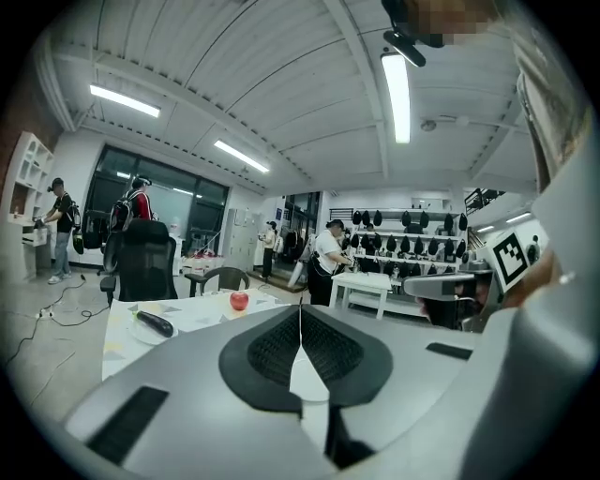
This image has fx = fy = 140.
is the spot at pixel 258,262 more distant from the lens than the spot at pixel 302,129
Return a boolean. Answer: true
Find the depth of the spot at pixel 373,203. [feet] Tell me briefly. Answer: Roughly 22.4 ft from the viewpoint.
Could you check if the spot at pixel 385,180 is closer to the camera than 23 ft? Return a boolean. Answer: true
